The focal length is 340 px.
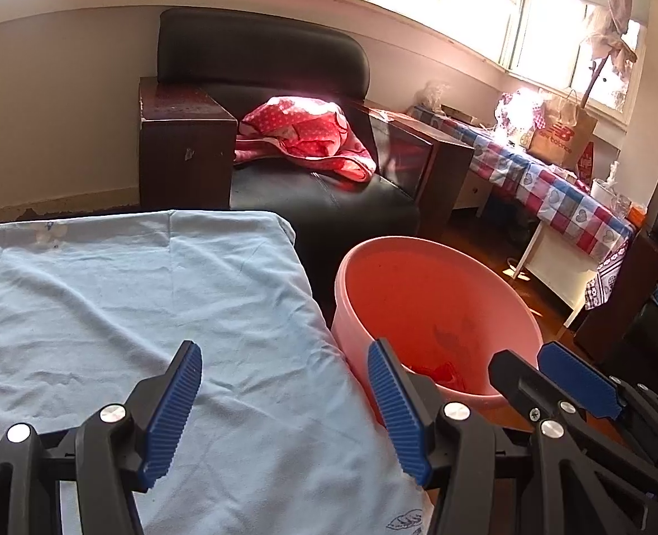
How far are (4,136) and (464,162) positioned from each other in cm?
157.7

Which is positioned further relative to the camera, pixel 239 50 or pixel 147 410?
pixel 239 50

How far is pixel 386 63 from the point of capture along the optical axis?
1470mm

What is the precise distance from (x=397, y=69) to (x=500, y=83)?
0.963m

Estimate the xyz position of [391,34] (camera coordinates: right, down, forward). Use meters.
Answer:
(0.326, -1.078, 1.333)

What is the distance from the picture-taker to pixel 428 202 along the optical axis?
3.200 feet

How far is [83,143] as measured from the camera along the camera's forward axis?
3.201ft

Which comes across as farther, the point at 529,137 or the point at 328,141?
the point at 529,137

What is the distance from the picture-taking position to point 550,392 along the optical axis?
0.108m

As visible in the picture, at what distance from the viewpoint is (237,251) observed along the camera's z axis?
362mm

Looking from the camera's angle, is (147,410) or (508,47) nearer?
(147,410)

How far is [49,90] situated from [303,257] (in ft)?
3.464

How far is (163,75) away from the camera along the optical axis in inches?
33.61

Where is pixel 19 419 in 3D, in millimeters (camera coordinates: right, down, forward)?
(-209, 110, 148)

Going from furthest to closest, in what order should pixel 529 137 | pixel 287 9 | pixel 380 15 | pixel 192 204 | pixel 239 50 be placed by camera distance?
pixel 529 137 > pixel 380 15 > pixel 287 9 > pixel 239 50 > pixel 192 204

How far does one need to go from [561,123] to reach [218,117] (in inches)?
66.03

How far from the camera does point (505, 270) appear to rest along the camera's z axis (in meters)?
1.551

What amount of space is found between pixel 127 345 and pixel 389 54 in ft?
5.566

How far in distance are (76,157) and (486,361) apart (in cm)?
139.1

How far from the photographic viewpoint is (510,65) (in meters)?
1.868

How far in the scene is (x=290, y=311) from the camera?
30.4 centimetres

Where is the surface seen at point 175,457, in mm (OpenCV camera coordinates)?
(-93, 122, 178)

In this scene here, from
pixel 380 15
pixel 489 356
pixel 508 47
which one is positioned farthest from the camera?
pixel 508 47
